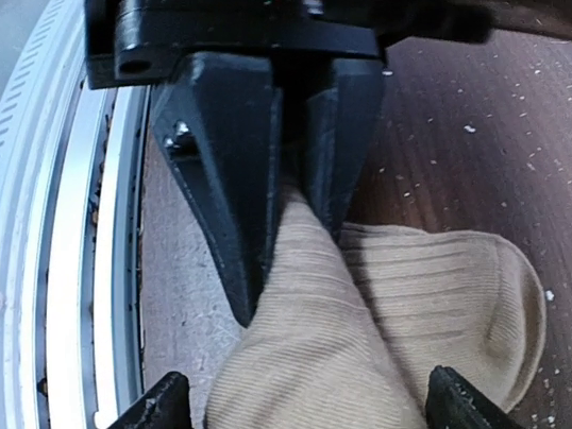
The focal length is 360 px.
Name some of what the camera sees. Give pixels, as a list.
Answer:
- socks (383, 320)

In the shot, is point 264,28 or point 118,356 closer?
point 264,28

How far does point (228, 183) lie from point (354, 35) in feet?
0.172

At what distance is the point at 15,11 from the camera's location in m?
0.273

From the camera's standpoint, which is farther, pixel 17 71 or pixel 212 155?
pixel 17 71

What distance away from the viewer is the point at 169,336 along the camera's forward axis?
13.1cm

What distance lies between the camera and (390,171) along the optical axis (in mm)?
146

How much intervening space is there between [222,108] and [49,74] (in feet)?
0.713

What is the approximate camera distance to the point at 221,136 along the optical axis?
77 mm

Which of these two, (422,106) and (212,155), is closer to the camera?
(212,155)

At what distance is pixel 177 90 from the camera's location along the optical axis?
0.254ft

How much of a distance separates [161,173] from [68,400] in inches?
4.44

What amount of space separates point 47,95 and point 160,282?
0.163 metres

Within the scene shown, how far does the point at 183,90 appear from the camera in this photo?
7.5cm

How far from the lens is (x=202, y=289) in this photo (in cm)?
13.7

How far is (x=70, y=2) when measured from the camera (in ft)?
0.818

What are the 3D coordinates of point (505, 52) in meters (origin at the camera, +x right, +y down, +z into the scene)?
(0.125, -0.092, 0.166)

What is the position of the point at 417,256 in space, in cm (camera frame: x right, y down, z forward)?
(4.7, 1.5, 12.3)
